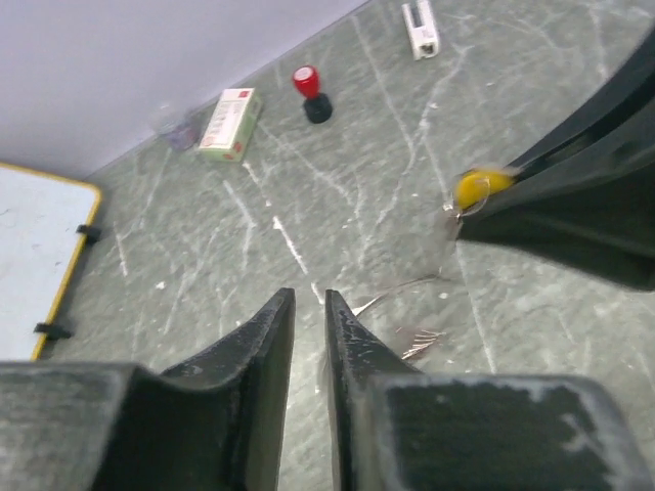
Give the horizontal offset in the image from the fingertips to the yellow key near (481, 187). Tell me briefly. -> Roughly 61 mm to the right.
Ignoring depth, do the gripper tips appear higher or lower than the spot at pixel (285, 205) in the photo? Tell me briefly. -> The gripper tips are lower in the photo.
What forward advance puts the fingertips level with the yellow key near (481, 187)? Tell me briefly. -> 42 mm or so.
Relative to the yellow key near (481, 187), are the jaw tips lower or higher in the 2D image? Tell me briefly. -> The jaw tips are lower in the 2D image.
